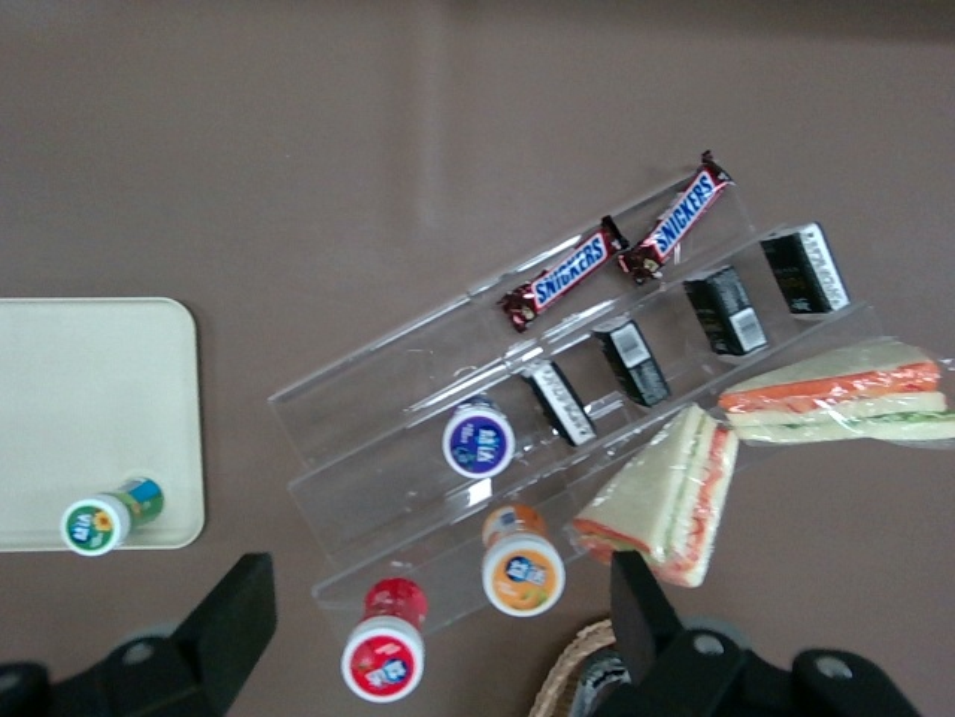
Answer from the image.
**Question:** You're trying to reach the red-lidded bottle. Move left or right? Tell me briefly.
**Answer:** Left!

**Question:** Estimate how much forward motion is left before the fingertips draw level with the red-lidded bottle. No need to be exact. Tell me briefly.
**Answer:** Something like 214mm.

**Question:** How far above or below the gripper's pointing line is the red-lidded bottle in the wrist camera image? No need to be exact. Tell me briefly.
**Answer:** 179mm down relative to the gripper axis.

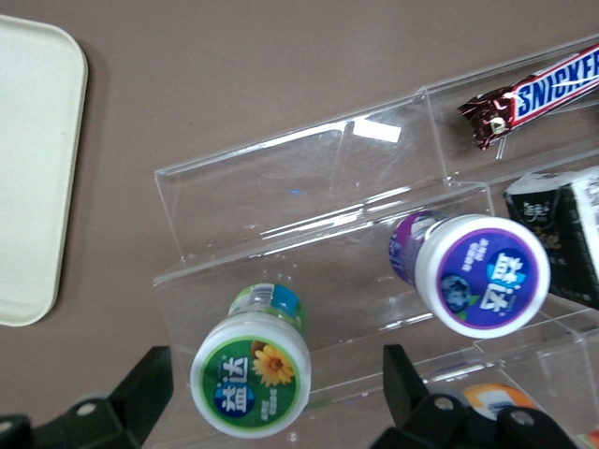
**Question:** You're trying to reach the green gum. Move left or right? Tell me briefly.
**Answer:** Left!

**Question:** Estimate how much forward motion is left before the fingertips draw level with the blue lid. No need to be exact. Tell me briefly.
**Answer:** Something like 5mm.

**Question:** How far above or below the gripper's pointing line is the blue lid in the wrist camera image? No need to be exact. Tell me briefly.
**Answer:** 31mm up relative to the gripper axis.

